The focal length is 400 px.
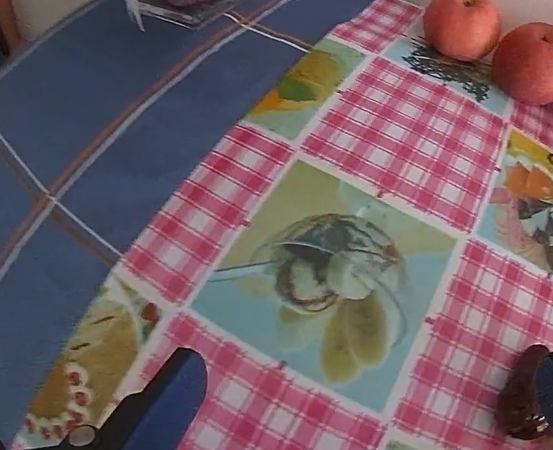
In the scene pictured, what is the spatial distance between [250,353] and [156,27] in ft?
0.986

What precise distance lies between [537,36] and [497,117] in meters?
0.083

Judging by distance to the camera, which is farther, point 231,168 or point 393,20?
point 393,20

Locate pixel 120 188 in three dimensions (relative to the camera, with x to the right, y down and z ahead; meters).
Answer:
(-0.101, -0.023, 0.240)

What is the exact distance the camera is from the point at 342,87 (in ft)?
0.912

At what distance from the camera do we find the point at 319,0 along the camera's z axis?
35.1 cm

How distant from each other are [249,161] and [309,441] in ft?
0.543

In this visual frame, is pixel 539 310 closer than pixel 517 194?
Yes

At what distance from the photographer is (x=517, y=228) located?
21.9 centimetres

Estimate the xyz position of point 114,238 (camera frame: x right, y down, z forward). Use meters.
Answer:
(-0.098, 0.007, 0.223)

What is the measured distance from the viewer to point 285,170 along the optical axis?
0.244 metres

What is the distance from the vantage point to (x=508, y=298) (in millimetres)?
200

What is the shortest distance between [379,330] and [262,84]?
194mm

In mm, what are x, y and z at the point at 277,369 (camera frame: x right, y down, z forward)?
(-2, 71, 187)

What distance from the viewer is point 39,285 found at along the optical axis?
0.685 feet

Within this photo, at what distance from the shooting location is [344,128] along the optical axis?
0.850ft

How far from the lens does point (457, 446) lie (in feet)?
0.534

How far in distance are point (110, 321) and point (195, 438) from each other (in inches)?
2.99

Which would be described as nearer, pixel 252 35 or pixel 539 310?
pixel 539 310

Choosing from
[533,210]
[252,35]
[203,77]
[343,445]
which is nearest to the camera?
[343,445]

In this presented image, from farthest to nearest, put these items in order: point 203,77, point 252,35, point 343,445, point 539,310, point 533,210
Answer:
point 252,35
point 203,77
point 533,210
point 539,310
point 343,445

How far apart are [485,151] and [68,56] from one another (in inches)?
14.61

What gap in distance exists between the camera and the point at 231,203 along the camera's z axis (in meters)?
0.234
